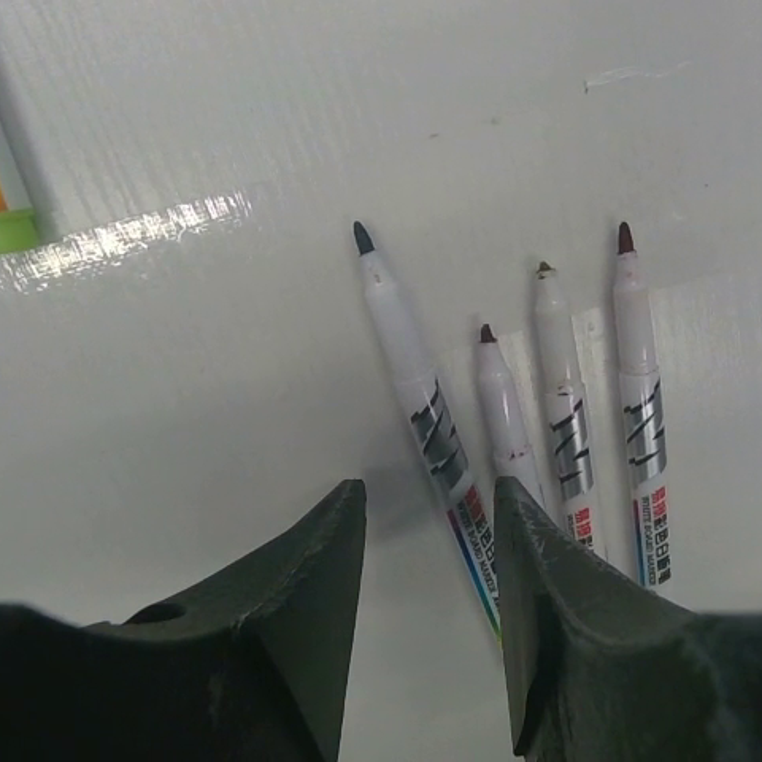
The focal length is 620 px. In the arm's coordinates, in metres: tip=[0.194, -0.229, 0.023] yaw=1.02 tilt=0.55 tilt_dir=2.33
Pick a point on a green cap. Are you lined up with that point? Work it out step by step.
Green cap: at (8, 230)
Spot straight below the gripper: (427, 483)
Error right in the picture ~ -0.081 m
Error up in the picture ~ 0.062 m
Picture right, in the arm's axes = (cos(yaw), sin(yaw)) = (cos(1.02), sin(1.02)) = (0.523, 0.852)
Picture up, in the arm's axes = (-sin(yaw), cos(yaw)) = (-0.852, 0.523)
Move = error right * picture right + error up * picture up = -0.081 * (0.523, 0.852) + 0.062 * (-0.852, 0.523) = (-0.095, -0.037) m
New position = tip + move = (0.194, -0.229) + (-0.095, -0.037) = (0.099, -0.266) m
Length of the move = sqrt((-0.095)**2 + (-0.037)**2) = 0.102 m
Lined up (within 0.02 m)? 0.102 >= 0.02, so no
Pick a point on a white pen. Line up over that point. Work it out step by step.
White pen: at (411, 364)
Spot straight below the gripper: (427, 483)
Error right in the picture ~ -0.004 m
Error up in the picture ~ 0.031 m
Picture right, in the arm's axes = (cos(yaw), sin(yaw)) = (cos(1.02), sin(1.02)) = (0.523, 0.852)
Picture up, in the arm's axes = (-sin(yaw), cos(yaw)) = (-0.852, 0.523)
Move = error right * picture right + error up * picture up = -0.004 * (0.523, 0.852) + 0.031 * (-0.852, 0.523) = (-0.029, 0.013) m
New position = tip + move = (0.194, -0.229) + (-0.029, 0.013) = (0.165, -0.216) m
Length of the move = sqrt((-0.029)**2 + 0.013**2) = 0.032 m
Already lined up (within 0.02 m)? 0.032 >= 0.02, so no
